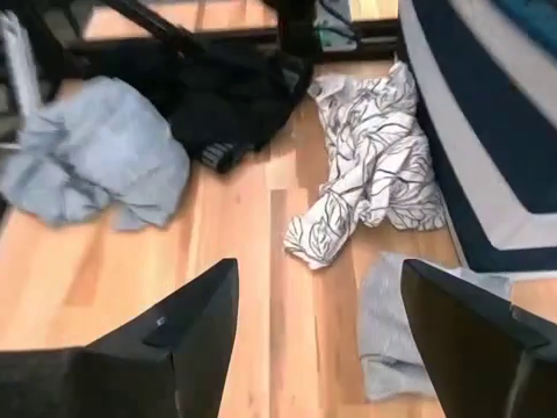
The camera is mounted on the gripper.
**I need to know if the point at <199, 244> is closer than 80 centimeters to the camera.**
Yes.

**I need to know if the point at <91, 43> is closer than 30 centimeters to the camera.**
No.

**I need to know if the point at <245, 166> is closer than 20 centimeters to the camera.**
No.

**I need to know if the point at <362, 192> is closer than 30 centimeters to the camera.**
No.

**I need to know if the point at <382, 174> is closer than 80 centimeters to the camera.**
Yes.

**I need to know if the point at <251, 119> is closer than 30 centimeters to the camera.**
No.

